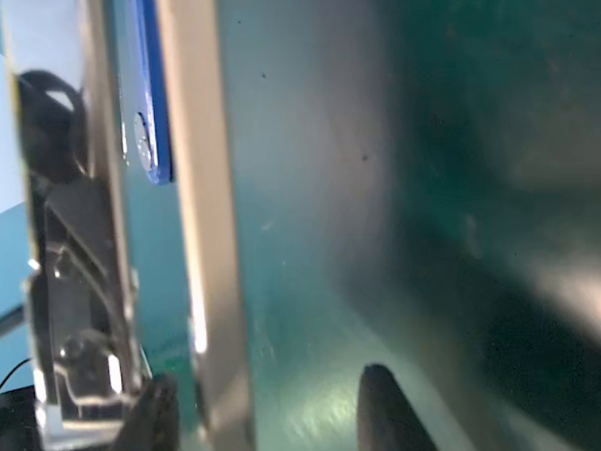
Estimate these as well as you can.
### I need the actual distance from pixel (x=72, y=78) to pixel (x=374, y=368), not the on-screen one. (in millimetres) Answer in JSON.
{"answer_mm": 67}

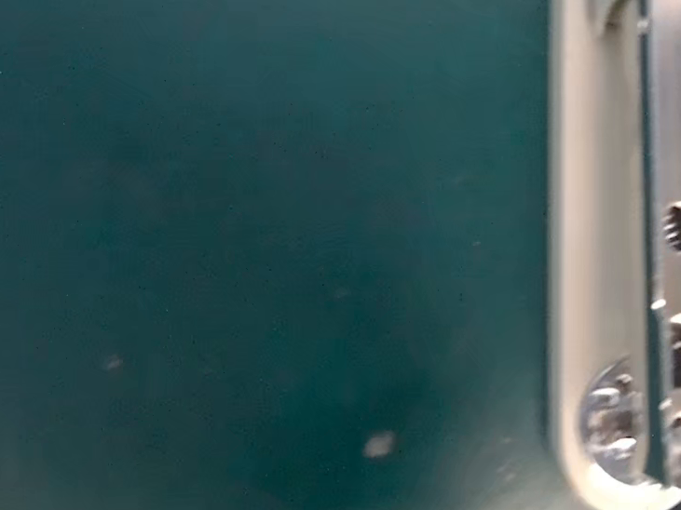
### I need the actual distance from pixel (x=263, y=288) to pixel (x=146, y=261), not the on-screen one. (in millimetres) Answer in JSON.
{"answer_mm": 25}

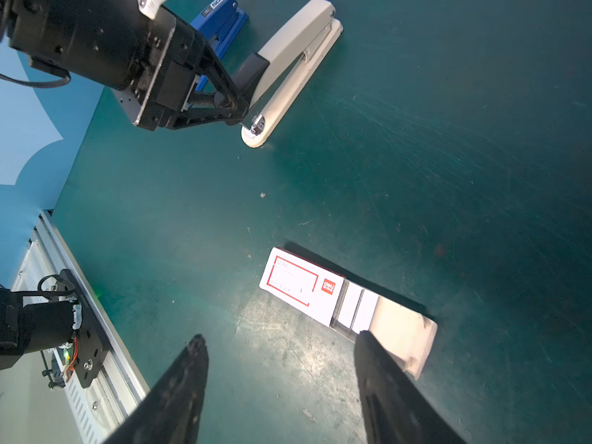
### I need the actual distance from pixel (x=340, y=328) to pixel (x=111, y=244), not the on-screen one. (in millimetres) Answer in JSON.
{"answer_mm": 380}

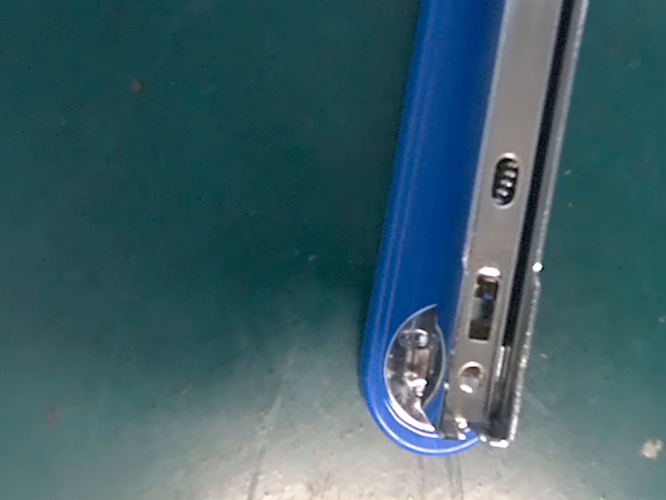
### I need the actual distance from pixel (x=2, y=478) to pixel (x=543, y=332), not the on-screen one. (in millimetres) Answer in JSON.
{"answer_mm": 128}

